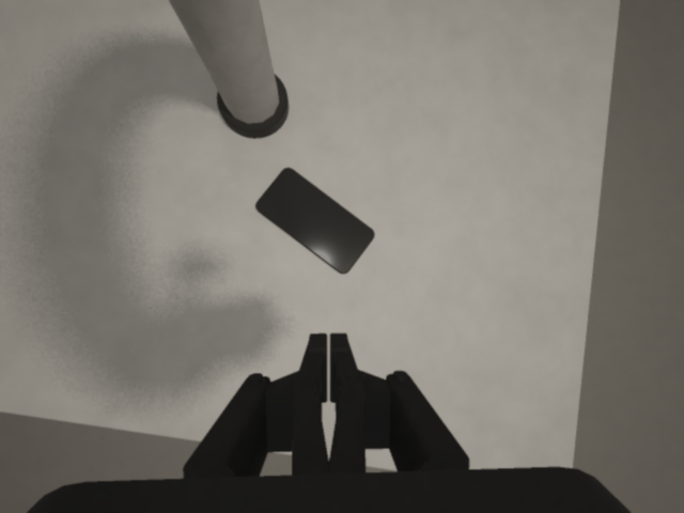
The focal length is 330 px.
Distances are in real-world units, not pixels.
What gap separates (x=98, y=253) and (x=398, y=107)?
0.432 meters

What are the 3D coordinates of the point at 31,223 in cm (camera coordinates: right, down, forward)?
(-38.2, -4.0, 40.5)

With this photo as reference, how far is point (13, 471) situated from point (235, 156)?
1512mm

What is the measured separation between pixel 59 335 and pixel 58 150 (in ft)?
0.755

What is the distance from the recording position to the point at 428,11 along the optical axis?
470mm

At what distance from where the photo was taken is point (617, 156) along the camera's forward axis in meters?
1.419

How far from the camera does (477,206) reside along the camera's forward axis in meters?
0.449

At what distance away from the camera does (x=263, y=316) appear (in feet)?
1.364

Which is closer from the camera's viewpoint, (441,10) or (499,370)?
(499,370)

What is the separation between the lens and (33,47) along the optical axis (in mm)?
424

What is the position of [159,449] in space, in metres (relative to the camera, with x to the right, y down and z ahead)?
(-0.655, 0.694, 1.184)

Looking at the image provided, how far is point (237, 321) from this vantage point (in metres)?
0.413

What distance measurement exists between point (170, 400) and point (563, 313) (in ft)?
1.703

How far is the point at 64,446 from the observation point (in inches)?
45.76

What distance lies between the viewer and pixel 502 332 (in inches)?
17.19

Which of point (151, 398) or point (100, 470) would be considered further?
point (100, 470)

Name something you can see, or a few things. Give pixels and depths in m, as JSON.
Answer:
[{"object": "phone", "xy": [315, 220], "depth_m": 0.423}]

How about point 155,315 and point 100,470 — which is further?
point 100,470
